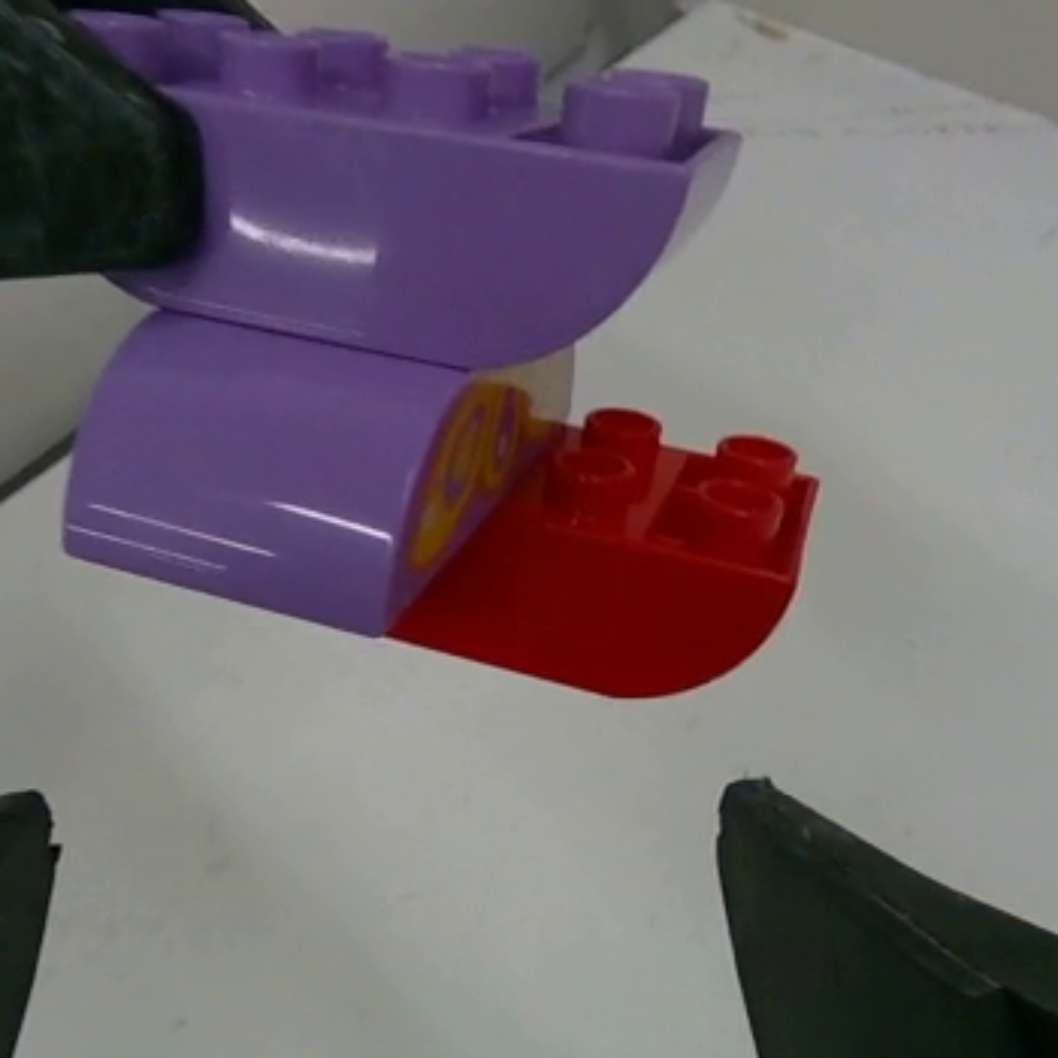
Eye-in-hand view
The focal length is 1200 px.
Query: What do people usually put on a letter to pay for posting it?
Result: a postage stamp
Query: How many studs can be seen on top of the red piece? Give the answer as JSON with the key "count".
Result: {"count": 4}
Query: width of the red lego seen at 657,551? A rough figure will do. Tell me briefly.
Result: I'd say 31 mm.
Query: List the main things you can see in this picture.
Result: toy bricks, dark gripper fingers, pale surface
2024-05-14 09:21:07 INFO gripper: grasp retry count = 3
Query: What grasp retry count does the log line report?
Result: The log line reports a grasp retry count of 3.
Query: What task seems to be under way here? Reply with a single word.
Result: Stacking
